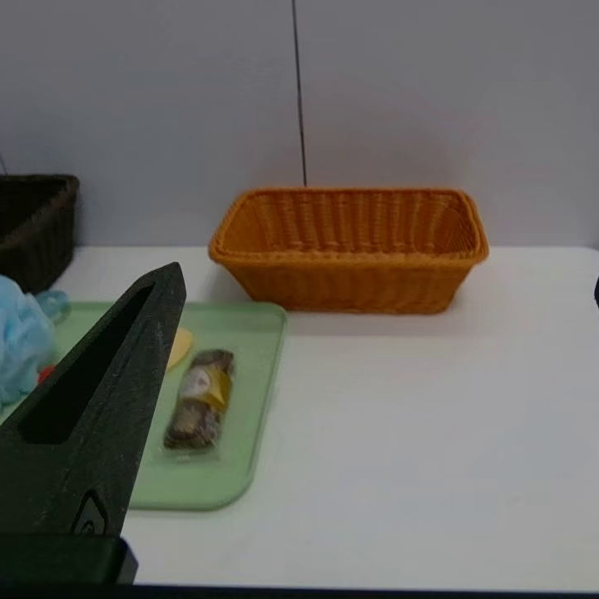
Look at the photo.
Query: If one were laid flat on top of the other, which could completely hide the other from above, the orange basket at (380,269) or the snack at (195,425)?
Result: the orange basket
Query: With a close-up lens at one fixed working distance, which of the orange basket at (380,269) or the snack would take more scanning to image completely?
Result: the orange basket
